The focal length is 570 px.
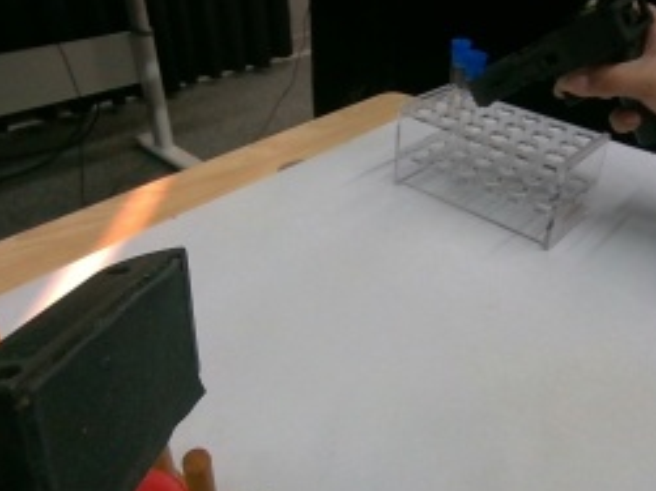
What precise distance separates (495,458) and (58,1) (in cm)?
217.8

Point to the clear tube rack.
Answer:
(500, 163)

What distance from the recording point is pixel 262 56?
2678 mm

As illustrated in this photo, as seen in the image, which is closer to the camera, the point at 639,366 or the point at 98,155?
the point at 639,366

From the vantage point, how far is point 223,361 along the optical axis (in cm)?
33.6

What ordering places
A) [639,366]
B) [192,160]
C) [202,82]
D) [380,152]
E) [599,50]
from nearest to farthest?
[639,366] < [599,50] < [380,152] < [192,160] < [202,82]

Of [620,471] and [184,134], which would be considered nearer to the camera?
[620,471]

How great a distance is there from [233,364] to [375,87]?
4.518 feet

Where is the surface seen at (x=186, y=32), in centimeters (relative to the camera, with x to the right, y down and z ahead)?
(-55.2, -85.1, 237.9)

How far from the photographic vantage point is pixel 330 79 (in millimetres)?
1639

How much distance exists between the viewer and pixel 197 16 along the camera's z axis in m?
2.390

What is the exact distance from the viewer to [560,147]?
0.411m

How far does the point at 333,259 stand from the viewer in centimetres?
41.6

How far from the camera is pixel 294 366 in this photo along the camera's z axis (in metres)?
0.331

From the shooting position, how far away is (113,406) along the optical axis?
0.074m

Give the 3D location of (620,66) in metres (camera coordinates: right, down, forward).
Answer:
(0.207, -0.128, 0.378)

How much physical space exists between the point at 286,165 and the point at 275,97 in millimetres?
1931

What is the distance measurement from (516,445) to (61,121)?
2257mm
